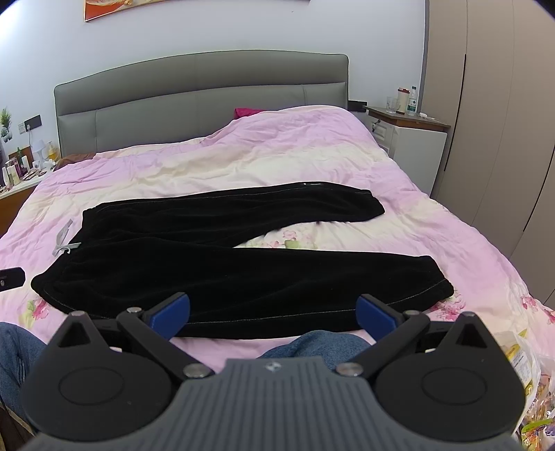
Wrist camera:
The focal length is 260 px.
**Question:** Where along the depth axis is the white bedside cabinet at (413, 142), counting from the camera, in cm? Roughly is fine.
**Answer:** I'd say 151 cm.

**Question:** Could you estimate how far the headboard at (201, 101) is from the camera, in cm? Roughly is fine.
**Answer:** It's about 124 cm away.

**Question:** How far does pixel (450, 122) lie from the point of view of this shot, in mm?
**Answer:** About 1550 mm.

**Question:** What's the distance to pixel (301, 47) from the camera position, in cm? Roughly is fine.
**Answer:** 135 cm, roughly.

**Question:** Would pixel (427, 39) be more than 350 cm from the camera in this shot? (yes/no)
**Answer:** No

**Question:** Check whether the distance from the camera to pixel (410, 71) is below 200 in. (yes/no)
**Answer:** Yes

